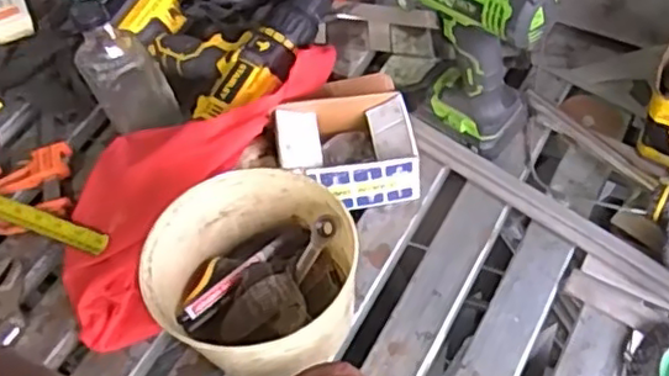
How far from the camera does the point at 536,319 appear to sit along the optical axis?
0.662 metres

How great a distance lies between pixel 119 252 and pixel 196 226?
92mm

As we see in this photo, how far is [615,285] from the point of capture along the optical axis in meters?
0.667

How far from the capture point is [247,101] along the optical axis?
745mm

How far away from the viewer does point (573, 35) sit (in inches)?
32.02

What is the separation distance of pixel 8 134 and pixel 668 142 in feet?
2.288

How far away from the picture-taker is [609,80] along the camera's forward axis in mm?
766

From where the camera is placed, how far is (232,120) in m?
0.715

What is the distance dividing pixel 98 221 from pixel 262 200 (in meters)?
0.168

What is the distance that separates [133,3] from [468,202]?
418 mm

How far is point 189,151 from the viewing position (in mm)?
707

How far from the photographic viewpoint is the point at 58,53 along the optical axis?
863 millimetres

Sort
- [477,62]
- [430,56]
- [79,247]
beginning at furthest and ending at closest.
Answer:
[430,56], [79,247], [477,62]

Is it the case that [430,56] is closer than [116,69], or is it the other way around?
[116,69]

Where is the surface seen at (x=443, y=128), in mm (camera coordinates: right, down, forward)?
(111, -60, 747)

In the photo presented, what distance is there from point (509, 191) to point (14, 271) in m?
0.479

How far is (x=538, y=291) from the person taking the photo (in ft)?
2.208

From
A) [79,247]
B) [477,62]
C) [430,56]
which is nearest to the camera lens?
[477,62]

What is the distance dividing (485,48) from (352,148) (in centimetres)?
17.0

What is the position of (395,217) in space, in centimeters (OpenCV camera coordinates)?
(6.1, 2.9, 74.1)

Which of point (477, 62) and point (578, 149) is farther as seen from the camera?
point (578, 149)

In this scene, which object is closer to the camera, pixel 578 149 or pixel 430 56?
pixel 578 149

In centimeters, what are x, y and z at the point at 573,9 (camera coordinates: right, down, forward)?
(27.1, -20.3, 81.5)
